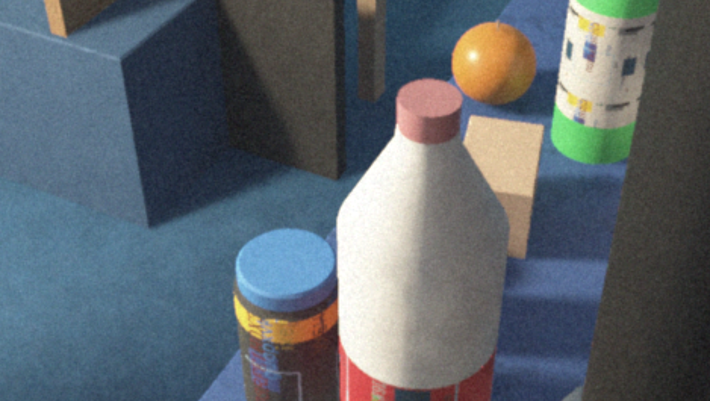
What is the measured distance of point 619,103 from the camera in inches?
36.38

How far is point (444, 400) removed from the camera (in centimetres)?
58.6

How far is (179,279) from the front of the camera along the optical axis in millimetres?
2084

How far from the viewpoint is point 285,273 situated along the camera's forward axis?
0.682 m

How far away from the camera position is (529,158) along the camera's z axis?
866 millimetres

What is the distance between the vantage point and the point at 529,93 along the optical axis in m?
1.050

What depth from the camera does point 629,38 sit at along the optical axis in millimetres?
881

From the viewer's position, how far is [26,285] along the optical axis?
207.6cm

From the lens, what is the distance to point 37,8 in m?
2.055
